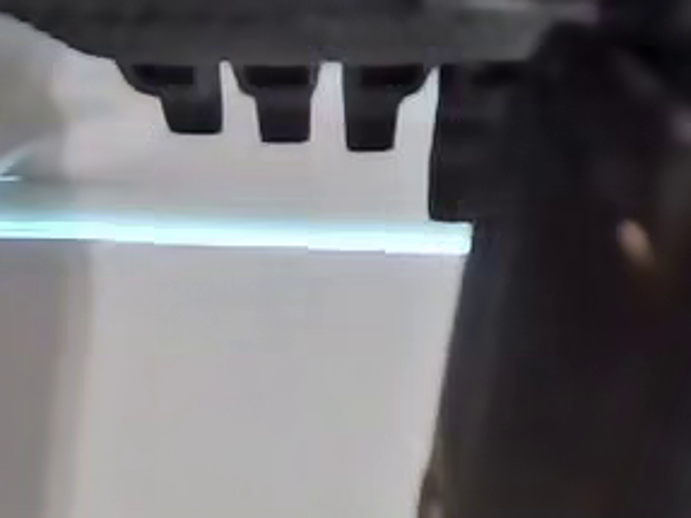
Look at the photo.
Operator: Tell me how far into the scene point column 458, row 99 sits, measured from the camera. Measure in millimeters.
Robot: 113 millimeters
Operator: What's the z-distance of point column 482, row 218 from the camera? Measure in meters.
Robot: 0.062 meters
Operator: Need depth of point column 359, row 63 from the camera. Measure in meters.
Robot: 0.094 meters
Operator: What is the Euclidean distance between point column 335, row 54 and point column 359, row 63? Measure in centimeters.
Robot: 0.8 centimeters
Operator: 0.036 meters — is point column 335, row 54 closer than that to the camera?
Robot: no
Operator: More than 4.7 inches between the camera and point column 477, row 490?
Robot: no
